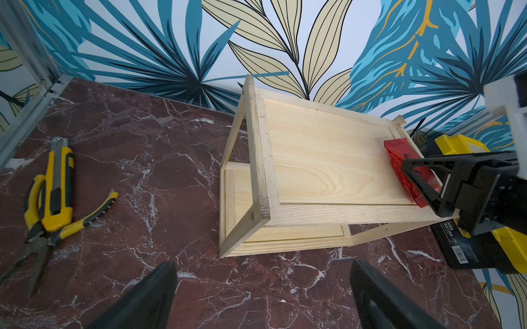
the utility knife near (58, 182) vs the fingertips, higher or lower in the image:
higher
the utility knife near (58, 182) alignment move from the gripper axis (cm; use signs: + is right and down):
-32.7, 6.9
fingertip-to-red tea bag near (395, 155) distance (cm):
27.9
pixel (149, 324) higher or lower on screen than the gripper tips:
lower
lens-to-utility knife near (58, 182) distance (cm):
29.4
